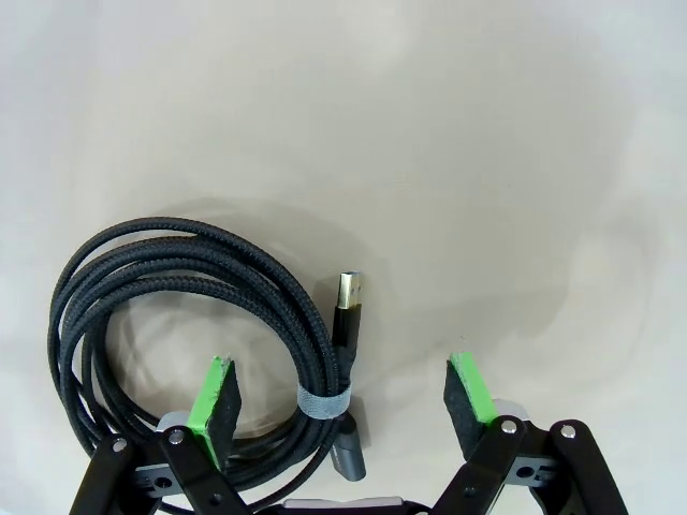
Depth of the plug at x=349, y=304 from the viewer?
135 millimetres
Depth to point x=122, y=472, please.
78 millimetres
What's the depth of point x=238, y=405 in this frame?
139 millimetres
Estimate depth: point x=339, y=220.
138 millimetres
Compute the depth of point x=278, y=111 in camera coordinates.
126 millimetres
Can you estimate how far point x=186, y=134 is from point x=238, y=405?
102 millimetres
